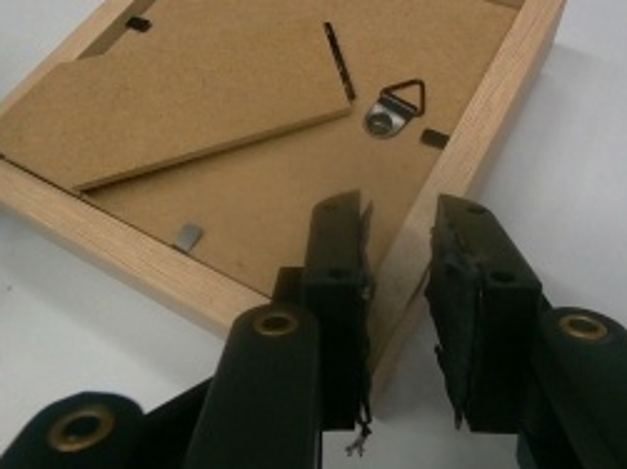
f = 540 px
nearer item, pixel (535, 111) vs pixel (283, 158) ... Pixel (283, 158)
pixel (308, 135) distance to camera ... 12.1 cm
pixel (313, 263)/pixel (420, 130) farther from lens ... Pixel (420, 130)
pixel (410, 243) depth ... 9.8 cm
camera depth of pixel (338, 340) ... 7.6 cm
